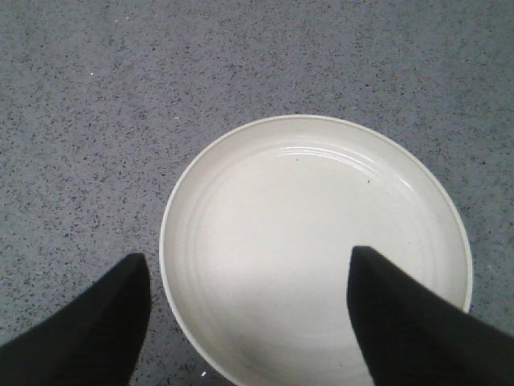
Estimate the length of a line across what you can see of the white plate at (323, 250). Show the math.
Real size ≈ 19.3 cm
Endpoints: (160, 250), (469, 250)
Size in the image = 469 - 160 = 309 px
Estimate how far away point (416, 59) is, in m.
0.383
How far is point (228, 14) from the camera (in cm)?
42.0
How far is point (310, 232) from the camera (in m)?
0.283
